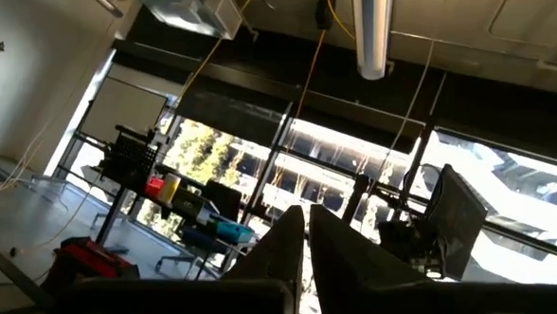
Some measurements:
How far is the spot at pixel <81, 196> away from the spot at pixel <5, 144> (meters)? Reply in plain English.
distance from the spot at pixel <81, 196> to the spot at pixel <5, 144> is roughly 1.08 meters

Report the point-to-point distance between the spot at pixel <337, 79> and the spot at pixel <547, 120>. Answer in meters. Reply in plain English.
A straight line from the spot at pixel <337, 79> to the spot at pixel <547, 120> would be 2.11 meters long.

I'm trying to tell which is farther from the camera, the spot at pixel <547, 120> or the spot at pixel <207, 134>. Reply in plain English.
Between the spot at pixel <547, 120> and the spot at pixel <207, 134>, the one lying at greater depth is the spot at pixel <207, 134>.

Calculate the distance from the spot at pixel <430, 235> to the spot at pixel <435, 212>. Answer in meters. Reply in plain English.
As the crow flies, the spot at pixel <430, 235> to the spot at pixel <435, 212> is 0.52 meters.

